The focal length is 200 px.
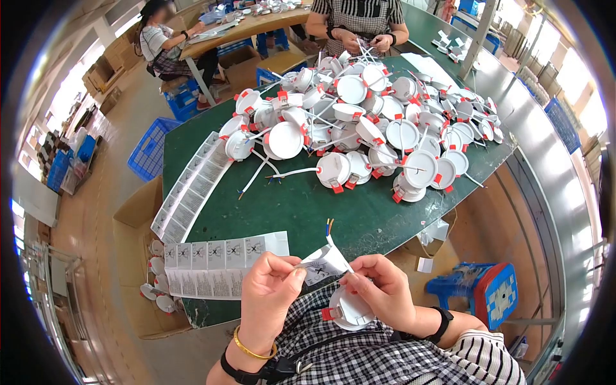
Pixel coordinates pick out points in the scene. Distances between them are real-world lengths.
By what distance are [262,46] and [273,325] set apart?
254.9 centimetres

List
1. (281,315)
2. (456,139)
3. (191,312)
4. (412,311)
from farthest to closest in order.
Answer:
(456,139), (191,312), (412,311), (281,315)

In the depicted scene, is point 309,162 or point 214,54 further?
point 214,54

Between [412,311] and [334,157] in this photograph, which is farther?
[334,157]

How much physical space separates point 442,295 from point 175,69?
2388mm

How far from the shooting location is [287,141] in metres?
0.375

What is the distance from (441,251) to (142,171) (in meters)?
2.260

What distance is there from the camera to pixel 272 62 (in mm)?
1142

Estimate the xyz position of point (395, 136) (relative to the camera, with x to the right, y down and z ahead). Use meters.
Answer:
(0.171, -0.120, 0.382)

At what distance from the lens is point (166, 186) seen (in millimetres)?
416

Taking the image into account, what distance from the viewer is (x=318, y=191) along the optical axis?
398 mm

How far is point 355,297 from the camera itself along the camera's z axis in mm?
238

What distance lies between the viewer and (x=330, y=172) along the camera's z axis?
37.0cm

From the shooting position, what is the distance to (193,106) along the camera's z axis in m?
1.341

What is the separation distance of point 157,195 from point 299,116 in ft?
1.891

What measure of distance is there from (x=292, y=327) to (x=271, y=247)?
22.8 cm

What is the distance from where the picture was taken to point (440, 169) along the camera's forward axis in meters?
0.355

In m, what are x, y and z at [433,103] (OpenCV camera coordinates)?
(0.349, -0.264, 0.459)

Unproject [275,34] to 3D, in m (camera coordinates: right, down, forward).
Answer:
(-0.500, -1.998, 1.840)

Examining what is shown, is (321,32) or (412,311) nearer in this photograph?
(412,311)

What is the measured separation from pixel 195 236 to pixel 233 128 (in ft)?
0.838

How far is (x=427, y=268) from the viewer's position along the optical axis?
39.26 inches

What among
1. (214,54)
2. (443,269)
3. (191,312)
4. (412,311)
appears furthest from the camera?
(214,54)
